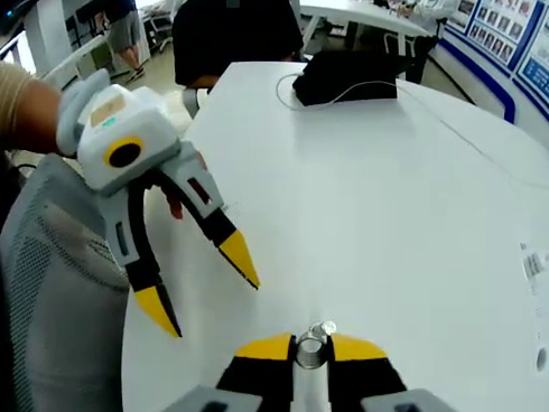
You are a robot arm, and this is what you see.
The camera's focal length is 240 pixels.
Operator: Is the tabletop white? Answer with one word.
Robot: Yes
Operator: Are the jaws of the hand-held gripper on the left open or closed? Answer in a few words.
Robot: They are open.
Operator: Looking at this photo, would you say the surface at (x=122, y=179) is nearer to the camera than the point at (x=308, y=346)? Reply YES or NO.
Robot: NO
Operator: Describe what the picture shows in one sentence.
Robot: A gripper with yellow-tipped fingers holds a small shiny metal object over a white table, while a person on the left holds another yellow-tipped gripper.
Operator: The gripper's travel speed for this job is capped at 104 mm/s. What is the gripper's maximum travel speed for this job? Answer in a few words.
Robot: 104 mm/s
